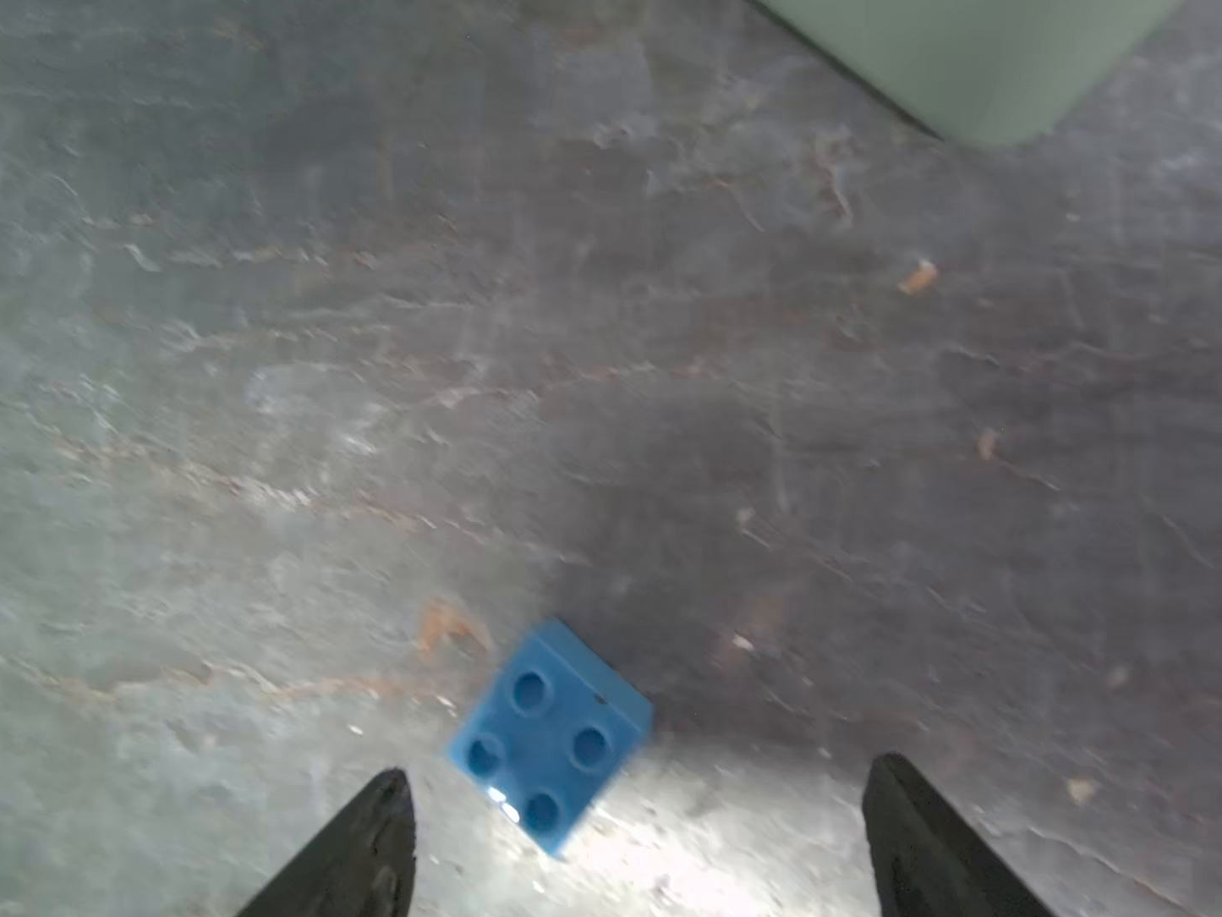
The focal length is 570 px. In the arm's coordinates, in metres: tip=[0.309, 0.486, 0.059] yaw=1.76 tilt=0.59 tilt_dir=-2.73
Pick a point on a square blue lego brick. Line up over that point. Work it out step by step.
Square blue lego brick: pixel (550, 738)
Where the gripper would land: (664, 739)
Error right in the image ~ -0.022 m
Error up in the image ~ 0.005 m
Image right, in the arm's axes = (cos(yaw), sin(yaw)) = (cos(1.76), sin(1.76)) = (-0.188, 0.982)
Image up, in the arm's axes = (-sin(yaw), cos(yaw)) = (-0.982, -0.188)
Move = error right * image right + error up * image up = -0.022 * (-0.188, 0.982) + 0.005 * (-0.982, -0.188) = (-0.001, -0.023) m
Target = tip + move = (0.309, 0.486) + (-0.001, -0.023) = (0.308, 0.463) m
Length of the move = sqrt((-0.001)**2 + (-0.023)**2) = 0.023 m
Lined up already (within 0.02 m)? 0.023 >= 0.02, so no
